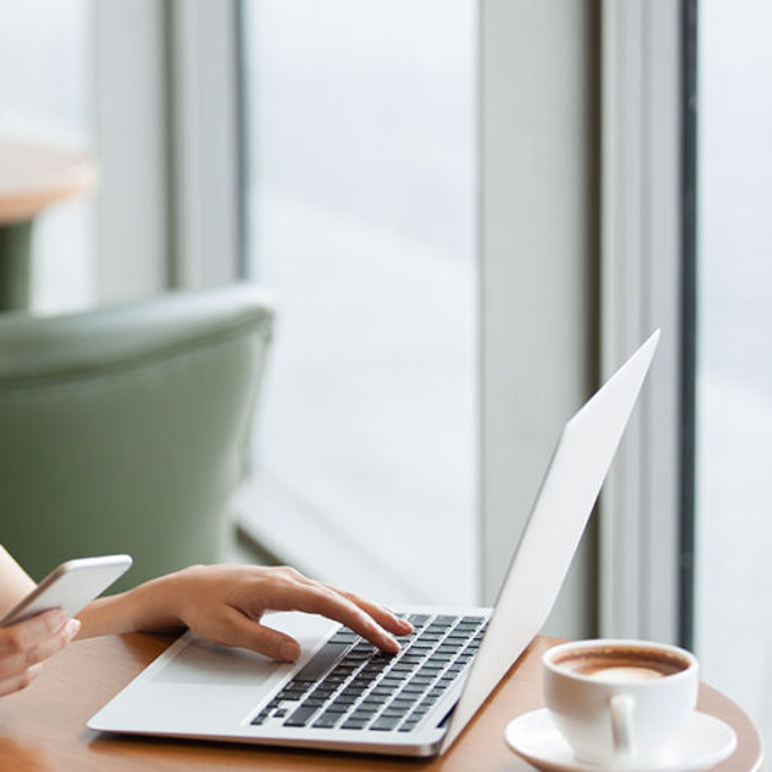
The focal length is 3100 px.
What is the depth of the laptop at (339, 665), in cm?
198.7
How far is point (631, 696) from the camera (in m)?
1.809
